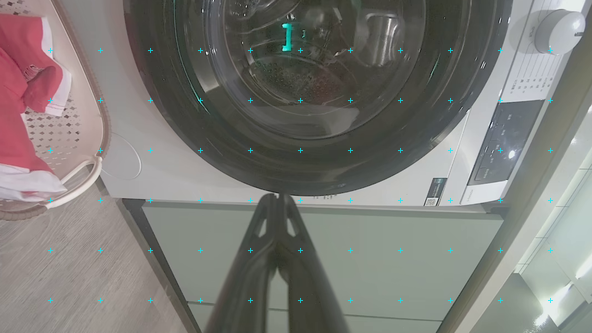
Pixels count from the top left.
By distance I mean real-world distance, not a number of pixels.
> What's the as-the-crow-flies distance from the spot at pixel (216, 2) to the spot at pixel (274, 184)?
Measured point to point, the spot at pixel (216, 2) and the spot at pixel (274, 184) are 11.7 inches apart.
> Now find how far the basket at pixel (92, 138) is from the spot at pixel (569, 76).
The real-world distance between the spot at pixel (569, 76) and the basket at pixel (92, 138) is approximately 30.2 inches.
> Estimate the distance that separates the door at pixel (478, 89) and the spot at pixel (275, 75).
A straight line from the door at pixel (478, 89) to the spot at pixel (275, 75) would be 11.8 inches long.
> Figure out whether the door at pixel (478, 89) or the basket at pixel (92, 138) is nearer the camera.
Between the basket at pixel (92, 138) and the door at pixel (478, 89), the one more in the foreground is the door.
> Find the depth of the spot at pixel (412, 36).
Seen from the camera, the spot at pixel (412, 36) lies at a depth of 15.5 inches.
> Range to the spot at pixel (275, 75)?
Along the camera's viewing axis, the spot at pixel (275, 75) is 18.4 inches out.
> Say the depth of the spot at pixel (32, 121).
Measured from the camera, the spot at pixel (32, 121) is 15.8 inches away.
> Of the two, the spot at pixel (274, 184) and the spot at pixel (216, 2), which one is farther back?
Of the spot at pixel (274, 184) and the spot at pixel (216, 2), the one farther from the camera is the spot at pixel (274, 184).
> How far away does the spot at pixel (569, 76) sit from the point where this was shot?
The spot at pixel (569, 76) has a depth from the camera of 16.6 inches.
